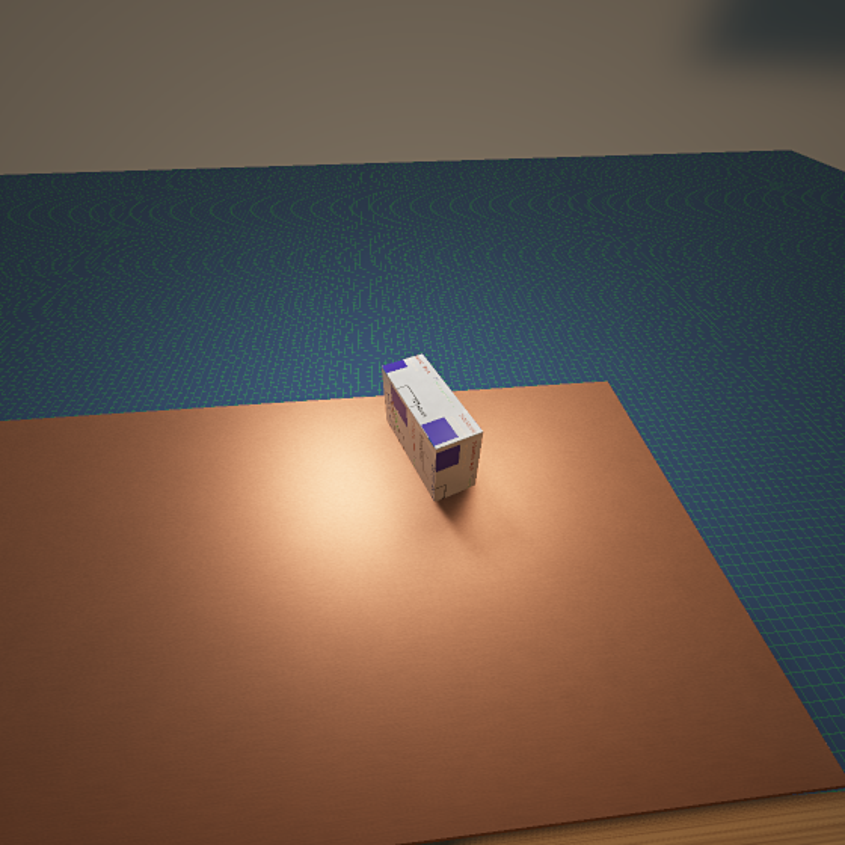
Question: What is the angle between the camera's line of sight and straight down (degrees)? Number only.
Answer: 44

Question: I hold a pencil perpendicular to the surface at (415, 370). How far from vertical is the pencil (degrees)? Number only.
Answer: 0

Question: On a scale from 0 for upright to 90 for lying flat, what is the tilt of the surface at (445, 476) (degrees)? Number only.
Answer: 0

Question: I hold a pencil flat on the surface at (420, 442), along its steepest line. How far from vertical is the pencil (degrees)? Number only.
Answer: 0

